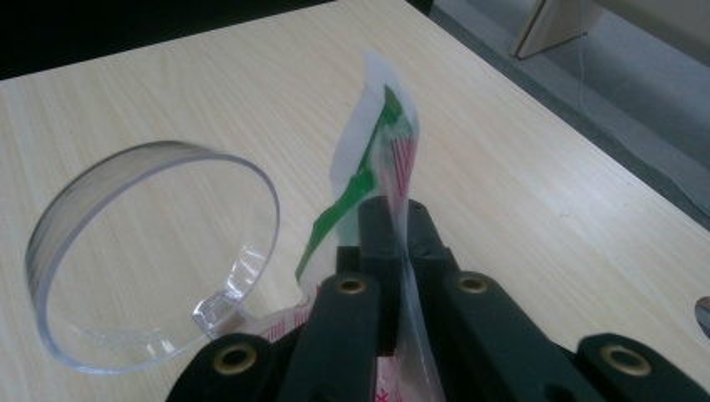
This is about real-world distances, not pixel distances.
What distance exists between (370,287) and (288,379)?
2.5 cm

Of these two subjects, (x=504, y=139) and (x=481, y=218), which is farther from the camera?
(x=504, y=139)

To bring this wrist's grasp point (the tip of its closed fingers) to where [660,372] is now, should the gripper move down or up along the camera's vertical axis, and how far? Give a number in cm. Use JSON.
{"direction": "down", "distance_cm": 1.8}

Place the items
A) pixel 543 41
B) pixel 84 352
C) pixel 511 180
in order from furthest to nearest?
pixel 543 41, pixel 511 180, pixel 84 352

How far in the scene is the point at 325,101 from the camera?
0.38m

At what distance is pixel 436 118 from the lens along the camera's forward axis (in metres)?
0.39

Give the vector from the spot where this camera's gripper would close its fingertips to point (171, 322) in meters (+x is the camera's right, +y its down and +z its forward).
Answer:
(-0.133, 0.076, 0.133)

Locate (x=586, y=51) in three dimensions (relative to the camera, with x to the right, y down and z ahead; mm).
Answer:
(1048, -675, 1627)

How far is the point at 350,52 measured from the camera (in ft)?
1.42

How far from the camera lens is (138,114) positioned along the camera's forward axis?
13.56 inches

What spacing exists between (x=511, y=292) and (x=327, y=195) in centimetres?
16.8

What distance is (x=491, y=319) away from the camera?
61mm

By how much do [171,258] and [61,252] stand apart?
195 mm

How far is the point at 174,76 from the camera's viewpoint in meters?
0.38

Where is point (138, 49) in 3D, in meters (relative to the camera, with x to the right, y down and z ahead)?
(-0.236, -0.166, 0.396)

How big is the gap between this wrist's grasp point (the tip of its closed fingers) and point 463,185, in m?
0.25

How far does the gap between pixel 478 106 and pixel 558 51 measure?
152.6 cm

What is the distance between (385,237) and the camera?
88 millimetres

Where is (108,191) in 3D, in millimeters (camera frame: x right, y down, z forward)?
(-62, -2, 91)

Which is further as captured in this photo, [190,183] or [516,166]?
[516,166]

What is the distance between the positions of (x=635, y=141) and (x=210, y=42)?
150.1 centimetres

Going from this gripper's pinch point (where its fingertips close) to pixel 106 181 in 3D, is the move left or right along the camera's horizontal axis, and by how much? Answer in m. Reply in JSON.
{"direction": "left", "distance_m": 0.072}

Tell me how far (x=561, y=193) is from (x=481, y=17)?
1.63m

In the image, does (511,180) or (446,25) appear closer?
(511,180)

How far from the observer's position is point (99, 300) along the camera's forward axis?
0.25 m

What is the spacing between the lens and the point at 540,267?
300 mm

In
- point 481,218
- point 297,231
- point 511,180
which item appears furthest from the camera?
point 511,180
